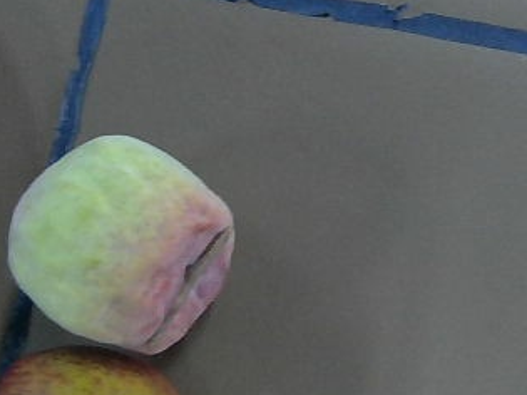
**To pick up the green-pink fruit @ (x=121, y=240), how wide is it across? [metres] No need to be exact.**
0.08 m

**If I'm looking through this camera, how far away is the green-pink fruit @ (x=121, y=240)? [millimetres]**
251 mm

